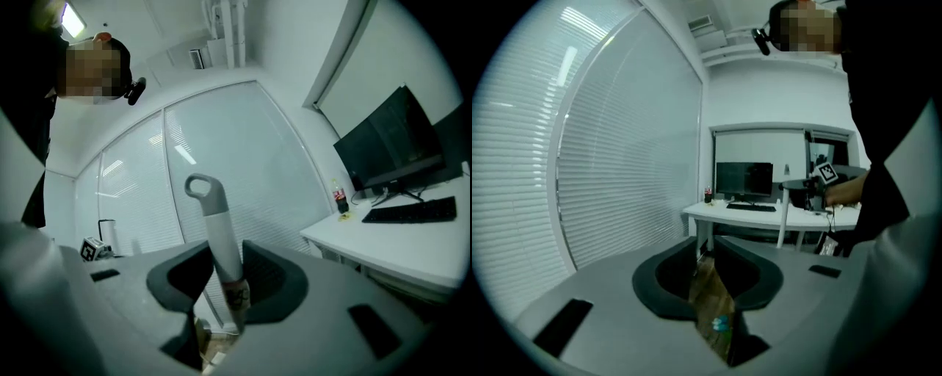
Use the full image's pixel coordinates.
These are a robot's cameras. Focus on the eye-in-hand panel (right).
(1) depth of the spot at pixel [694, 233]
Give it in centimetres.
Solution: 95.7 centimetres
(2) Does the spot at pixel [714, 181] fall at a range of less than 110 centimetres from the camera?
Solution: No
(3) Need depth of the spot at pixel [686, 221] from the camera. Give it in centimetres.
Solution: 106.8 centimetres
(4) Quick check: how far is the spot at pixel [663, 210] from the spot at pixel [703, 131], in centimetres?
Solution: 103.3 centimetres
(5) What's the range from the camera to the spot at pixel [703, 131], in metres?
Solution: 1.283 metres
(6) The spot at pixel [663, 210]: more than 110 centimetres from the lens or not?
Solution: No
